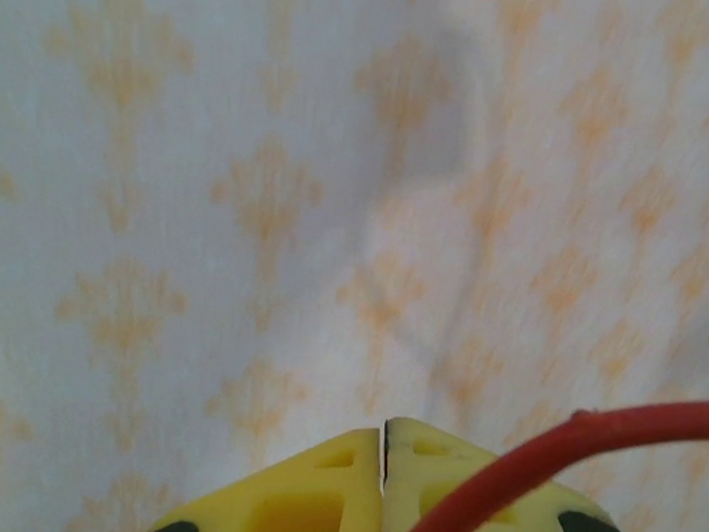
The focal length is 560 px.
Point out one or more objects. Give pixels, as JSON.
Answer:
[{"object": "red cable", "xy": [679, 425]}]

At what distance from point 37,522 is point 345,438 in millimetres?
286

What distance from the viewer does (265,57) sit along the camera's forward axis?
27.5cm

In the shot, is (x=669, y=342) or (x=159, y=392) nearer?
(x=159, y=392)

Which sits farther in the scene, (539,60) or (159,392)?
(539,60)

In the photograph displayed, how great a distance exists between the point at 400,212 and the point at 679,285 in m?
0.27

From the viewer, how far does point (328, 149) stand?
30.1 centimetres

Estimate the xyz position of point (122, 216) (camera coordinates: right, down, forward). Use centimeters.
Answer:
(-11.0, -2.4, 27.2)

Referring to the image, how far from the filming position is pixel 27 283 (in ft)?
0.87

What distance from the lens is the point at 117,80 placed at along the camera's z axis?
25.4 cm

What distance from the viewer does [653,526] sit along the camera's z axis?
0.53 meters

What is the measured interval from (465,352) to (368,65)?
19.6cm

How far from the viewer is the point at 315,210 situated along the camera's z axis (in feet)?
1.01

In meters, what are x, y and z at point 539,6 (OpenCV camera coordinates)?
(0.111, -0.155, 0.323)

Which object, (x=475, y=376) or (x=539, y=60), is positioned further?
(x=475, y=376)

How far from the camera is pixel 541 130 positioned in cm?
34.9

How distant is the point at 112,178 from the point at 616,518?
50.1 centimetres

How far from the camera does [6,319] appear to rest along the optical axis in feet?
0.88
